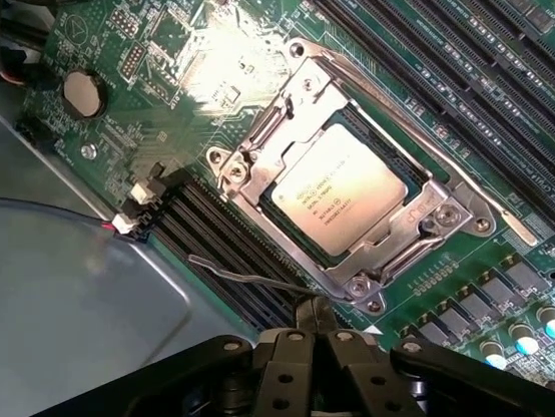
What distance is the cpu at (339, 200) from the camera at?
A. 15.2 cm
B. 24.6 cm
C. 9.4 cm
A.

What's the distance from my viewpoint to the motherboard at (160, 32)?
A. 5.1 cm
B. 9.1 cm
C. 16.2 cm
C.

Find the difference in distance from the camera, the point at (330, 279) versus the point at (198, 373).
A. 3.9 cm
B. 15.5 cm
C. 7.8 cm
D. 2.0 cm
C.

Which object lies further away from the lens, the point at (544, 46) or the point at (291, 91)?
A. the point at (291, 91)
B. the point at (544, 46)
A.

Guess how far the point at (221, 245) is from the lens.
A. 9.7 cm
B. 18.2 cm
B.

